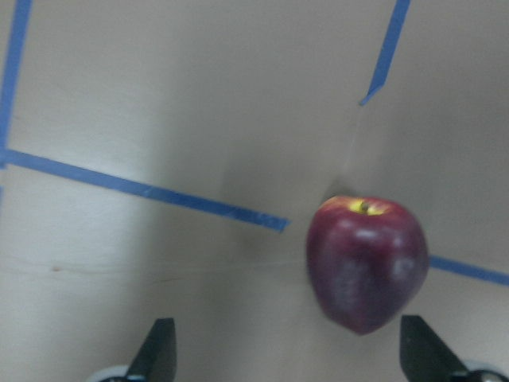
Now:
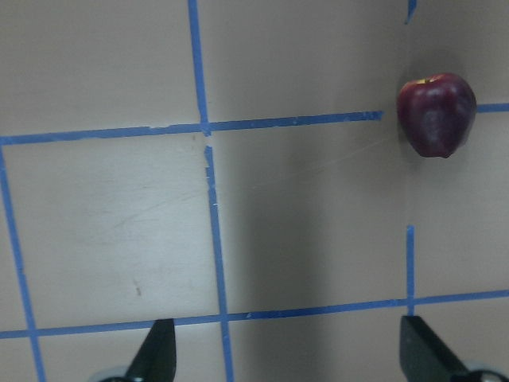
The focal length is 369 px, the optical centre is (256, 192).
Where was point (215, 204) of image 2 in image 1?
out of view
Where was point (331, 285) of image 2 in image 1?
out of view
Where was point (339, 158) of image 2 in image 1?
[202, 269]
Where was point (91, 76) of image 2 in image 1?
out of view
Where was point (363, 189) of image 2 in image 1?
[224, 326]
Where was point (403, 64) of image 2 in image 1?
[339, 161]
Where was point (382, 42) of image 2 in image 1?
[317, 119]
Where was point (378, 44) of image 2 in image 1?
[309, 119]
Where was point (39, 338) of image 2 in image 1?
out of view
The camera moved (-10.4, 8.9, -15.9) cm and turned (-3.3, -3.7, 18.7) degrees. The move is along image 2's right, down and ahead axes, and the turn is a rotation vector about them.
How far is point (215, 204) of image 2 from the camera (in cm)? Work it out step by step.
In image 1: out of view, so can't triangulate
Depth ≈ 44.1 cm
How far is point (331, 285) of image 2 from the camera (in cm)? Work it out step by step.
In image 1: out of view, so can't triangulate
Depth ≈ 46.6 cm
